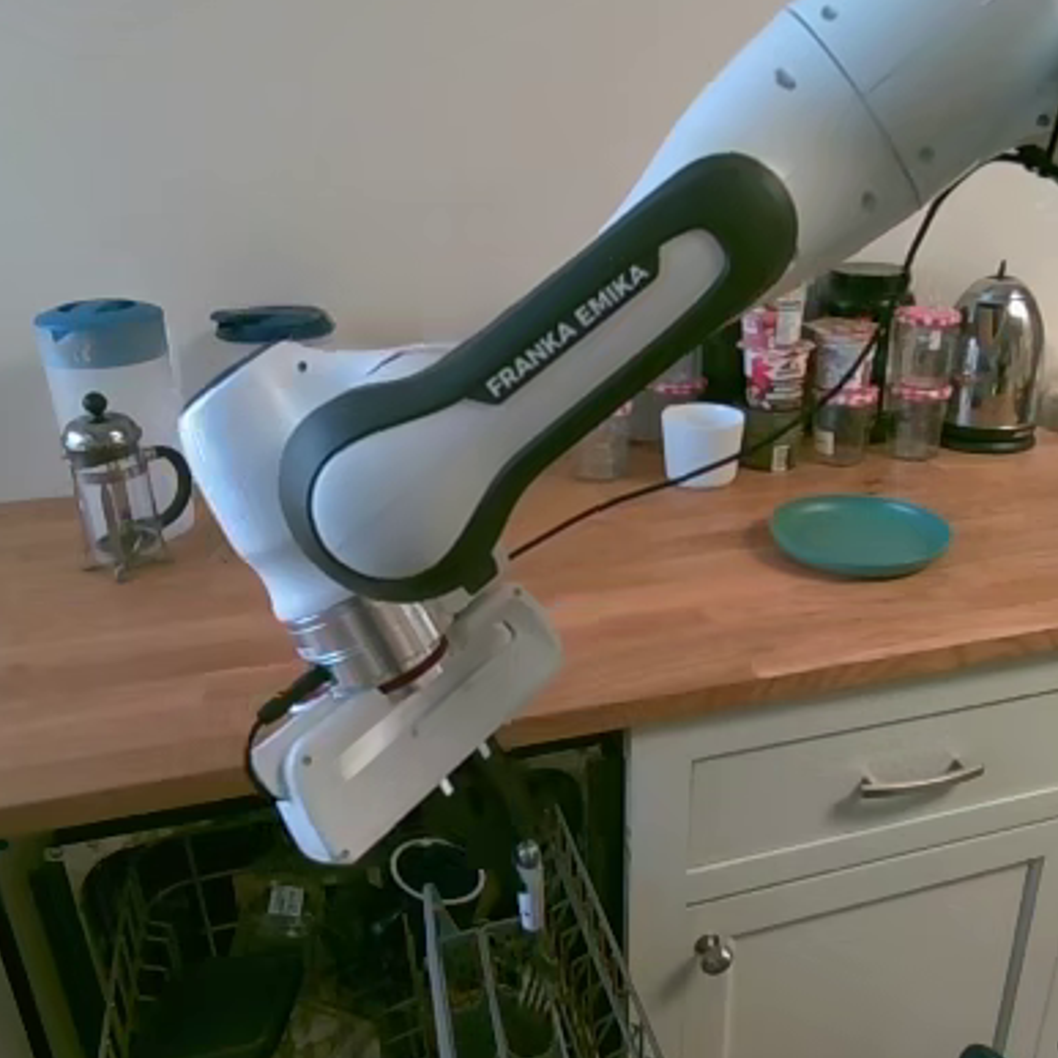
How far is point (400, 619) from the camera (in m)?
0.586
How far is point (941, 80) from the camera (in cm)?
44.8
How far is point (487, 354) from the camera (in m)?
0.452
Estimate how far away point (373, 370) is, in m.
0.556
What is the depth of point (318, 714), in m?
0.585
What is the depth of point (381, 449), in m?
0.456
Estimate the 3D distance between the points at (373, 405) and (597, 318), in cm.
10.2
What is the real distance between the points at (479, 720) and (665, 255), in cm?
31.5
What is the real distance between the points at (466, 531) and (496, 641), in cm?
20.3
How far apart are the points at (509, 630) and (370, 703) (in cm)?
10.7
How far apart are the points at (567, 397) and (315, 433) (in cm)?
11.0
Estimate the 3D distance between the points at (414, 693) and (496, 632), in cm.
6.8
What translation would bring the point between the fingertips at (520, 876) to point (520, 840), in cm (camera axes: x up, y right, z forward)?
2.5, 0.1, -1.2
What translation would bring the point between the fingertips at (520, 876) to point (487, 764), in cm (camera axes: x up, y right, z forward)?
7.5, -1.8, -2.5
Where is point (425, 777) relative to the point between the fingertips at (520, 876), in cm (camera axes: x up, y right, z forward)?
7.4, -5.0, -6.3
